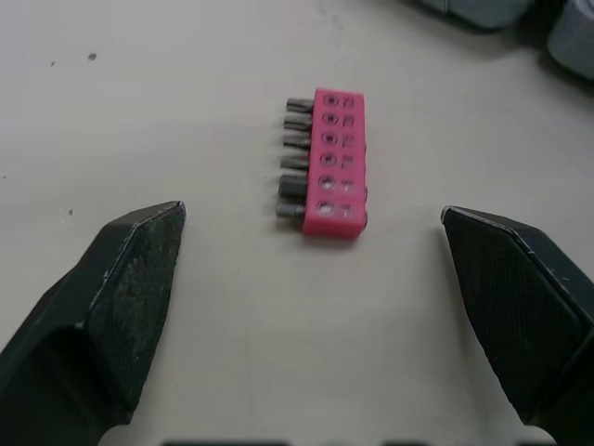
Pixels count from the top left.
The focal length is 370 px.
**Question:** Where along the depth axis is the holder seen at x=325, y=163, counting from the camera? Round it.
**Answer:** Approx. 11 cm

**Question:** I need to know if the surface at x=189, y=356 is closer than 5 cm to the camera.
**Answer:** No

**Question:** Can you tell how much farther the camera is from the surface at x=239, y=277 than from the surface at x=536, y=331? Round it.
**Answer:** Approx. 3 cm

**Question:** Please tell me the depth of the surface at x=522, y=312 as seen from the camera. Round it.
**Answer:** Approx. 7 cm

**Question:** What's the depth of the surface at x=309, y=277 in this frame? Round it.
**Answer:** Approx. 10 cm

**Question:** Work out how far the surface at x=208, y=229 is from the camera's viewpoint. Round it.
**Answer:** Approx. 10 cm

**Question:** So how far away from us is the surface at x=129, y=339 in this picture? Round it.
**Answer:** Approx. 7 cm

